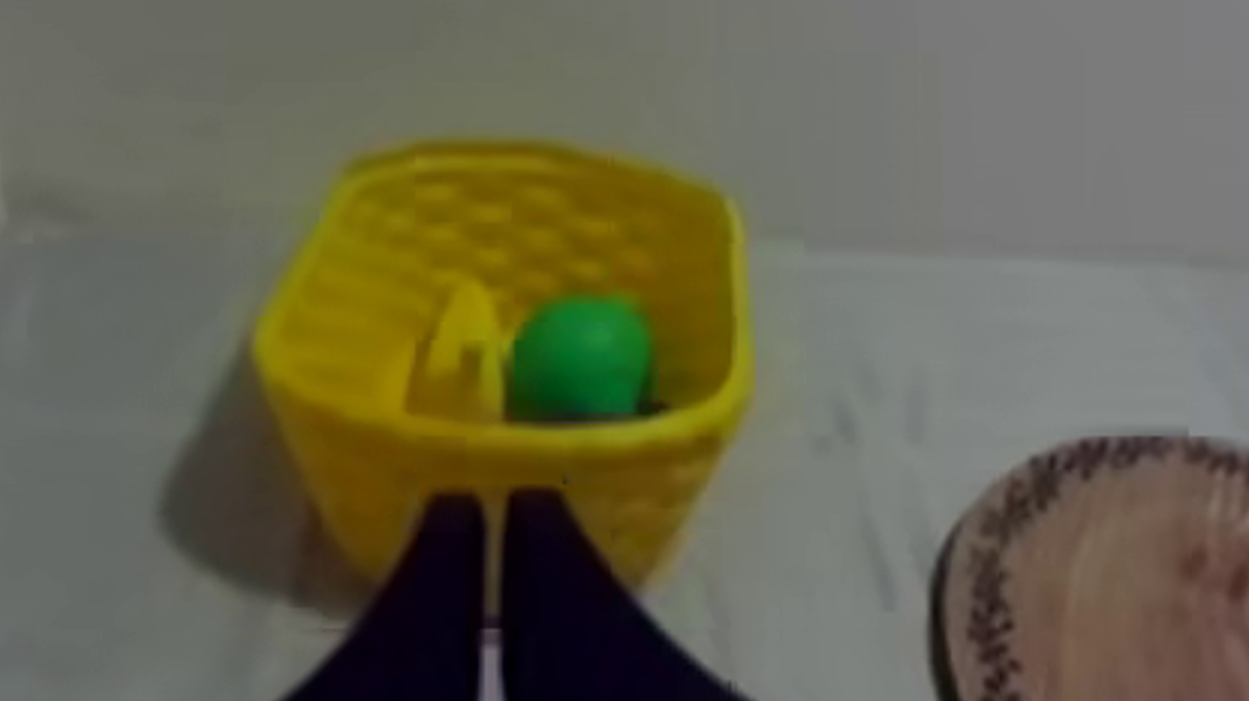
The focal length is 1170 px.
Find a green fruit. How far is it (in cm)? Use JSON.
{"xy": [579, 359], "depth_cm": 53.0}
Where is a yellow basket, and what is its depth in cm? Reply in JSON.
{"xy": [356, 314], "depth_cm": 56.3}
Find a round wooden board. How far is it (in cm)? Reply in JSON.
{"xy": [1232, 627], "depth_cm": 43.4}
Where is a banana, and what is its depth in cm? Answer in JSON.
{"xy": [458, 356], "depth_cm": 56.3}
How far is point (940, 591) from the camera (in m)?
0.466
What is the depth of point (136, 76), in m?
0.740
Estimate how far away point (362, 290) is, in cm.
56.7
